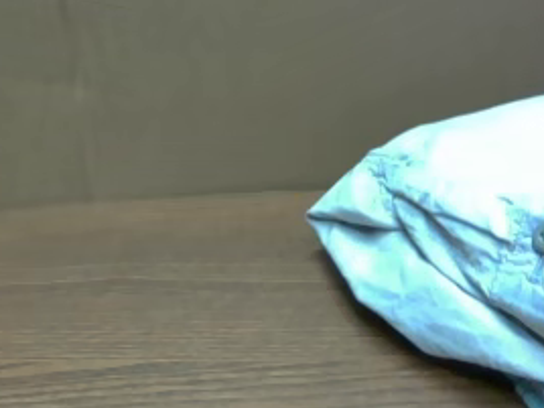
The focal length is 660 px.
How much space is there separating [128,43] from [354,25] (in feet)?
0.614

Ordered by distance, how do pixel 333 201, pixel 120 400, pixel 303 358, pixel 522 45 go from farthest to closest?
pixel 522 45, pixel 333 201, pixel 303 358, pixel 120 400

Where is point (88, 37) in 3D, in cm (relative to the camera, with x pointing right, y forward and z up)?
(-15.7, 55.3, 14.4)

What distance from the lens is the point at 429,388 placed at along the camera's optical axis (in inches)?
15.24

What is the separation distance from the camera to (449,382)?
39.3cm

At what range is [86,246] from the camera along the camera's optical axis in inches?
21.30

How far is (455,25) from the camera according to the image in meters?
0.583

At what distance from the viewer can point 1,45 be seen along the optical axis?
0.547 m

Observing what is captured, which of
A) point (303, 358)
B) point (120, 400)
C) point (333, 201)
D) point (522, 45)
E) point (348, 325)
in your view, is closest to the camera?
point (120, 400)

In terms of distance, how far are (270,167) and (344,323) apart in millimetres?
219

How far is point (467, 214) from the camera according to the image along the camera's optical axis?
37.9 centimetres

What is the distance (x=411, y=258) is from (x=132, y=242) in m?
0.239

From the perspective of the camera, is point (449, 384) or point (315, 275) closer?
point (449, 384)

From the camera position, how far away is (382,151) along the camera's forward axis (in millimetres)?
491

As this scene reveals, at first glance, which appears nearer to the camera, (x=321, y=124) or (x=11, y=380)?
(x=11, y=380)

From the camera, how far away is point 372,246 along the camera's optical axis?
45.0 cm

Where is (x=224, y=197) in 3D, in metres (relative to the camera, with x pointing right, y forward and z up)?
(-0.046, 0.625, 0.006)

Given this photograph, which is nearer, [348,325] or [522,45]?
[348,325]

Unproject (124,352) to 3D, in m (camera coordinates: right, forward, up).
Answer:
(-0.093, 0.410, -0.095)

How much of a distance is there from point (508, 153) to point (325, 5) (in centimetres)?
19.9

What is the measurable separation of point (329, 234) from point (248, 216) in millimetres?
123

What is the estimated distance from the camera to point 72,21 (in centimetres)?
54.5

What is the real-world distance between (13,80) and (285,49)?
0.787ft
